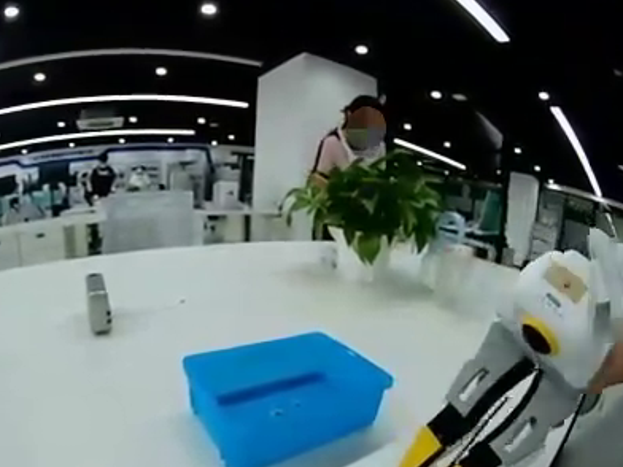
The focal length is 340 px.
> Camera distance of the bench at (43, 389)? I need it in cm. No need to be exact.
25
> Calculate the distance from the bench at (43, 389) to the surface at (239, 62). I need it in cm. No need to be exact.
374
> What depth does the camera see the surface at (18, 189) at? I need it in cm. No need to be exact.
356
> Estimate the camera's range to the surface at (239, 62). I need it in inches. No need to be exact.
131
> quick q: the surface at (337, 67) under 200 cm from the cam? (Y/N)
N
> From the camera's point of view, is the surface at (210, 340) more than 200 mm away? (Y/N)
Y
